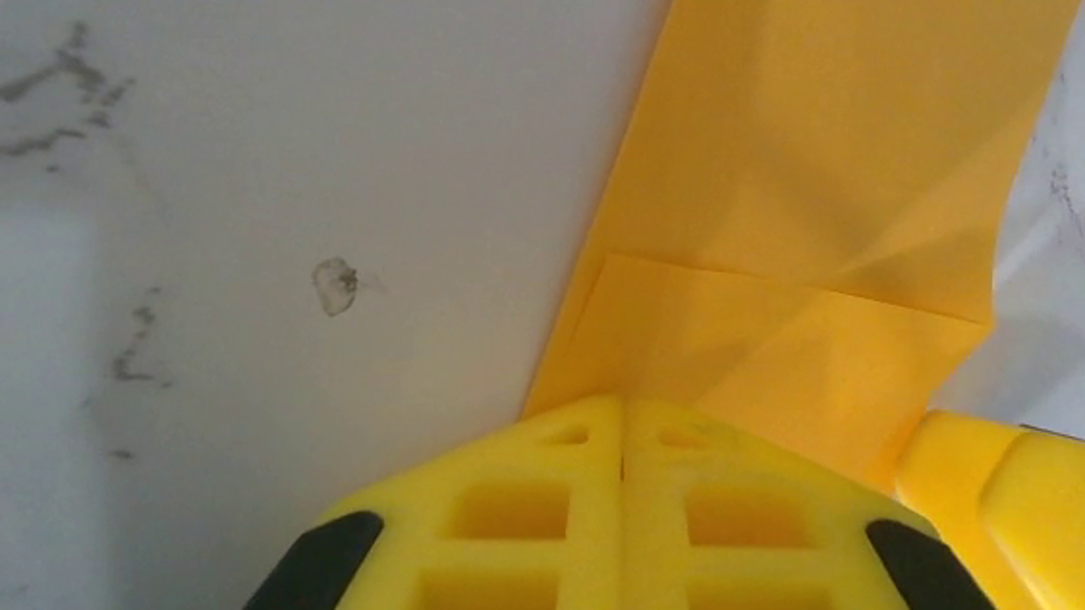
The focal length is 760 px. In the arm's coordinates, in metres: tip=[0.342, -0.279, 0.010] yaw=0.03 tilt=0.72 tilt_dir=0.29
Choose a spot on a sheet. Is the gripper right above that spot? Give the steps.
Sheet: at (889, 70)
Spot straight below the gripper: (622, 436)
Gap right in the image ≈ 0.047 m
Gap up in the image ≈ 0.041 m
Image right, in the arm's axes = (cos(yaw), sin(yaw)) = (cos(0.03), sin(0.03)) = (1.000, 0.030)
Image up, in the arm's axes = (-sin(yaw), cos(yaw)) = (-0.030, 1.000)
Move = gap right × image right + gap up × image up = 0.047 × (1.000, 0.030) + 0.041 × (-0.030, 1.000) = (0.046, 0.042) m
Target = tip + move = (0.342, -0.279) + (0.046, 0.042) = (0.388, -0.237) m
Distance to move = √(0.046² + 0.042²) = 0.062 m
Lined up (within 0.02 m)? 0.062 ≥ 0.02, so no
